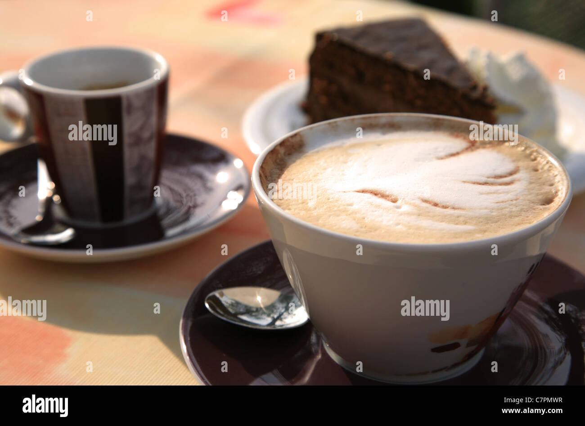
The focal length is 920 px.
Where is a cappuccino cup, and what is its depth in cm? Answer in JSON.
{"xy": [409, 235], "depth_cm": 24.2}
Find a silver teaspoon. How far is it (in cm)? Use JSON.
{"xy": [257, 307], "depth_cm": 28.2}
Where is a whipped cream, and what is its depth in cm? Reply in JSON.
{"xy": [519, 95], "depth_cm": 46.0}
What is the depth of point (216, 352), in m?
0.261
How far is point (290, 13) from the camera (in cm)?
63.3
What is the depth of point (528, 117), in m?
0.445
